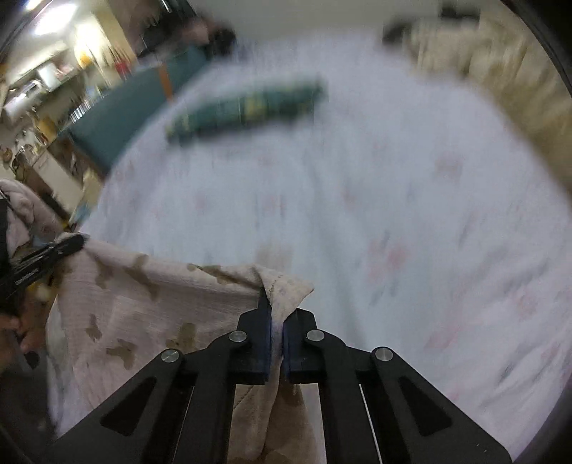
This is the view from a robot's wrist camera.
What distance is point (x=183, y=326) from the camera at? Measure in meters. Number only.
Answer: 0.156
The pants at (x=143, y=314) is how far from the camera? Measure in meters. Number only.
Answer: 0.163
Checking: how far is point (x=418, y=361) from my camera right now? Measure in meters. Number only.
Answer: 0.126
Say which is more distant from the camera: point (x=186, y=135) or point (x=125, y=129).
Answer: point (x=125, y=129)
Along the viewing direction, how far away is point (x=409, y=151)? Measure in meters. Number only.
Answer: 0.236
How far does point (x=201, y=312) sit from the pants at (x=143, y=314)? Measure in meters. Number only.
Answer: 0.066
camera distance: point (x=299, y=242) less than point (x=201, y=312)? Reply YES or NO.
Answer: NO
